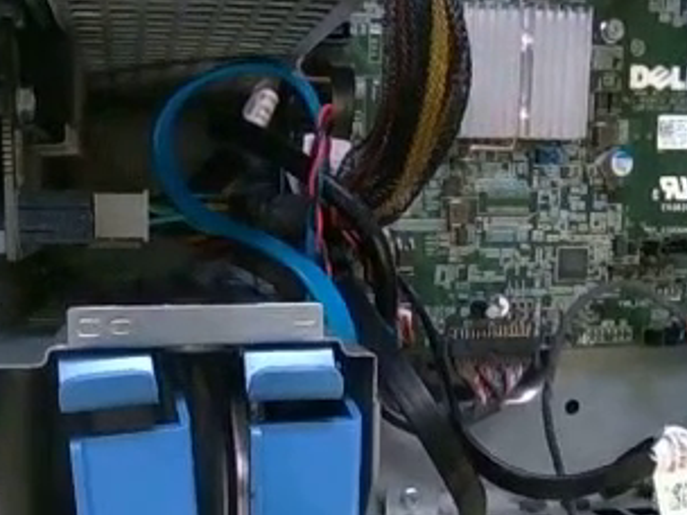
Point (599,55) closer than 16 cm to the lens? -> no
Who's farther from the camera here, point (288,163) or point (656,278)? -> point (656,278)
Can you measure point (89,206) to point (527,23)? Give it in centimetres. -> 18.2 cm
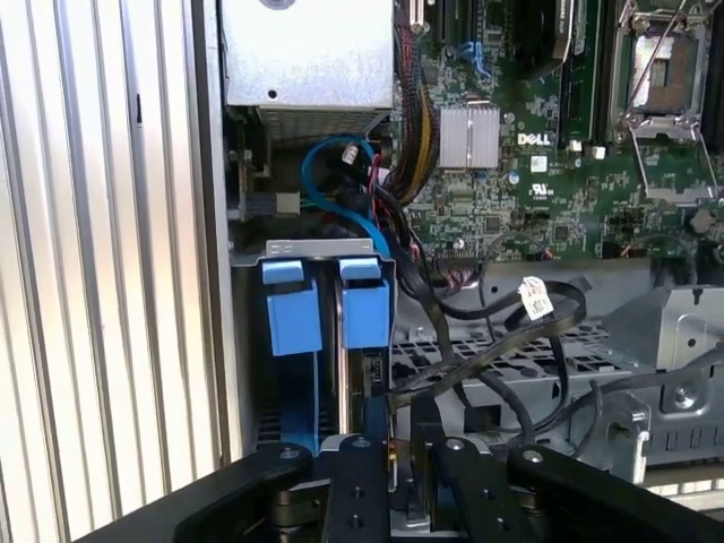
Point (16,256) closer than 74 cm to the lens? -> yes
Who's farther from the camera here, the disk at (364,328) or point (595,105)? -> point (595,105)
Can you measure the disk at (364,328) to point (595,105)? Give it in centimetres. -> 24.6 cm
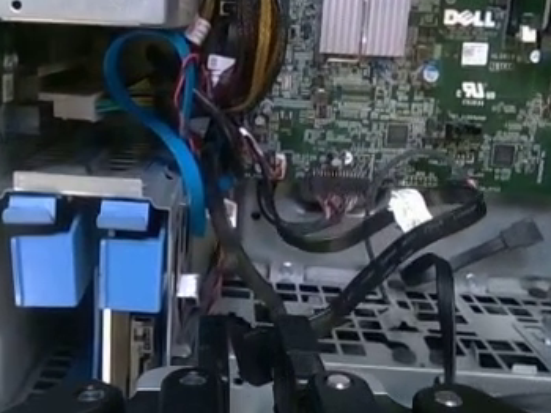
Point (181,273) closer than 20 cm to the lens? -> no
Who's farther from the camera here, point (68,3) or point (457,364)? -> point (457,364)
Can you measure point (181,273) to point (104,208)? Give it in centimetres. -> 7.1 cm
